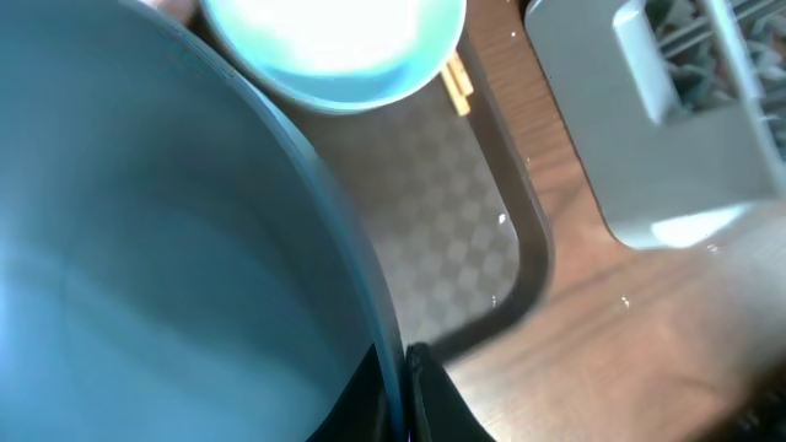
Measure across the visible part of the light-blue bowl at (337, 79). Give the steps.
True size: about 9.9 cm
Edge pixels: (231, 57), (447, 57)
Size in the image = 447 - 231 = 216 px
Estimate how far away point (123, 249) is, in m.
0.131
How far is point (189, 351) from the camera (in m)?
0.134
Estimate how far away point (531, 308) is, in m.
0.234
